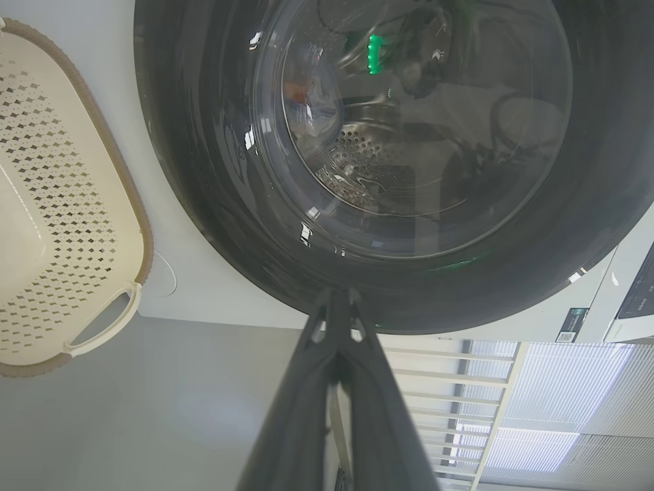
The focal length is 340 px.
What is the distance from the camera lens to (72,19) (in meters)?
0.32

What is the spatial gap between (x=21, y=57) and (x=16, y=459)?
1.509 feet

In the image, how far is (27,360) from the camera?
0.32m

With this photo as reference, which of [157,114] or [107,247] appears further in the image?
[107,247]

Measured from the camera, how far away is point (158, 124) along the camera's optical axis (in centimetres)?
32.8

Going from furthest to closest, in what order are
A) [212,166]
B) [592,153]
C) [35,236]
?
1. [35,236]
2. [212,166]
3. [592,153]

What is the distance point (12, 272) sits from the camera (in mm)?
416

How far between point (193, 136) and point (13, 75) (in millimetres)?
202

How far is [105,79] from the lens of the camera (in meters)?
0.35

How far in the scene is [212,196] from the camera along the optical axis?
35.2 cm

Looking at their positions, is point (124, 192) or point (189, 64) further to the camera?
point (124, 192)

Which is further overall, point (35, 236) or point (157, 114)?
point (35, 236)

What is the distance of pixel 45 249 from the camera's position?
17.57 inches

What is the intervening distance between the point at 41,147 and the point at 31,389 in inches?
11.88

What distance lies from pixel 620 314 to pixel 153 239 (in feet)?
2.02

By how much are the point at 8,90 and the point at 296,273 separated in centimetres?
36.3

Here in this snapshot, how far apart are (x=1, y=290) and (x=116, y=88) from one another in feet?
0.91

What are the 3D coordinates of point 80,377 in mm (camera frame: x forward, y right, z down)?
(496, -357, 191)

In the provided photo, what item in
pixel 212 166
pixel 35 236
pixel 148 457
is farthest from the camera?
pixel 148 457

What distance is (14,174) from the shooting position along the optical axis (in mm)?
406

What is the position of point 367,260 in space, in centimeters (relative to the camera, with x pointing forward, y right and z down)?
(38.7, 4.7, 1.7)

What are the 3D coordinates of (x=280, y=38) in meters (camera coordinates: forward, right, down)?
(0.310, -0.044, -0.195)

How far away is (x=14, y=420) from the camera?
410 millimetres
